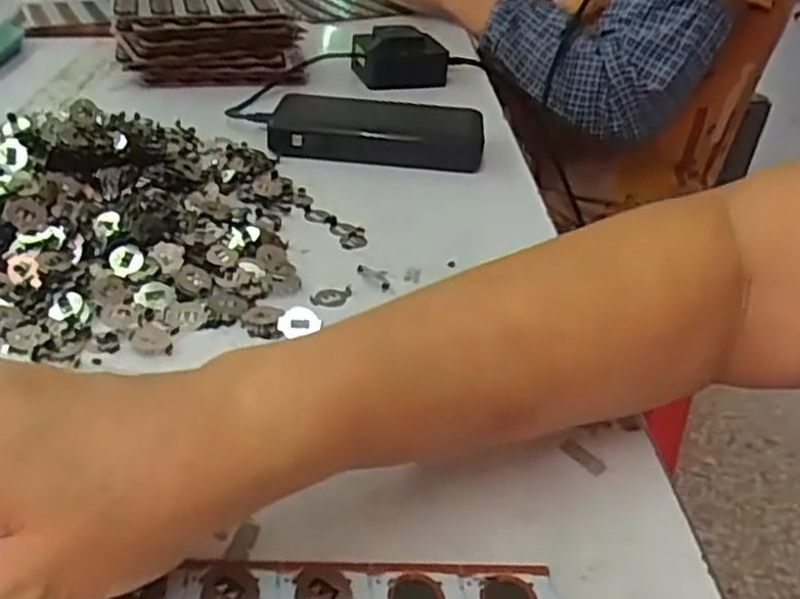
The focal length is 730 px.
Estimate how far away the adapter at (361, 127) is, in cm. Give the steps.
Edge pixels: (267, 123), (483, 142)
Real size ≈ 16.3 cm
Size in the image = √((483 - 267)² + (142 - 123)²) = 217 px
Depth = focal length · real size / size in the image = 730 · 16.3 / 217 = 54.8 cm
